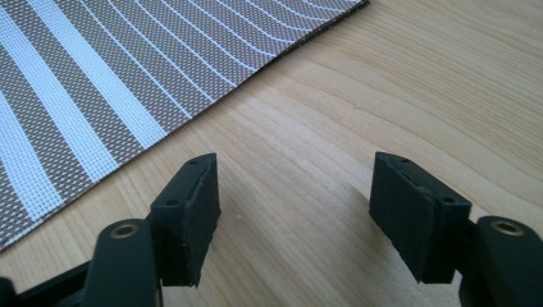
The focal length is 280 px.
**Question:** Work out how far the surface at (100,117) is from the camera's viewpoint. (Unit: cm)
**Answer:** 12.7

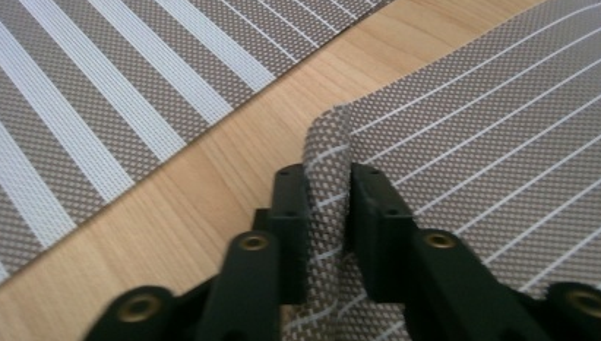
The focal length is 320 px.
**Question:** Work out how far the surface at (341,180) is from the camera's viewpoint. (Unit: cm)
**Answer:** 8.8

